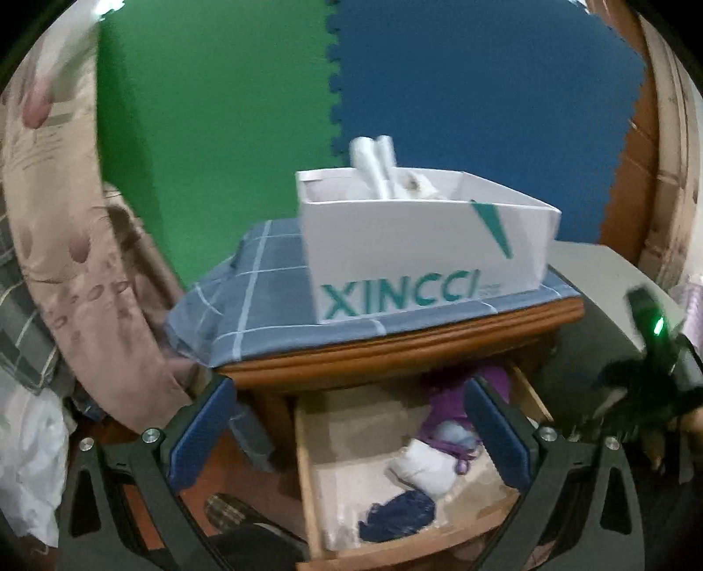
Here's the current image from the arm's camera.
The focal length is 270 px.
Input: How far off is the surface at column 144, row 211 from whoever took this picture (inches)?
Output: 21 inches, roughly.
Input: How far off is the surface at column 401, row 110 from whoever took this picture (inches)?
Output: 19 inches, roughly.
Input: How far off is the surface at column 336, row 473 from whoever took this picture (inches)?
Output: 13 inches, roughly.
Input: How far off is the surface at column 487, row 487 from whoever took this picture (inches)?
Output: 11 inches, roughly.
